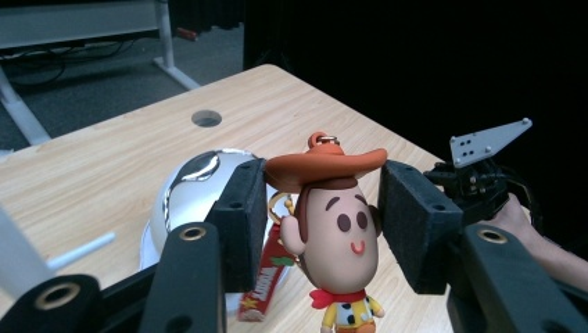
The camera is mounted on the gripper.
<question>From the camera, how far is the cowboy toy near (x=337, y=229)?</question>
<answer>9 cm</answer>
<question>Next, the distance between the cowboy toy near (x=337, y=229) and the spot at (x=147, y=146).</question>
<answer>42 cm</answer>
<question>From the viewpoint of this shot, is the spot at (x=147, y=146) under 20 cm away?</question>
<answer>no</answer>
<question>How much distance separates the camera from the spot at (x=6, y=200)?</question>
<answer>34 cm</answer>
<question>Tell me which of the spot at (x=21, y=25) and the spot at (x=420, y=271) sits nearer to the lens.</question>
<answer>the spot at (x=420, y=271)</answer>
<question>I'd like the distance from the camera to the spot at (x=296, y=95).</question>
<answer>61 cm</answer>
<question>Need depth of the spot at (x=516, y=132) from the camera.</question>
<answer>33 cm</answer>
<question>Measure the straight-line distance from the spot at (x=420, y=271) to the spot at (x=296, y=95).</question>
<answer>57 cm</answer>
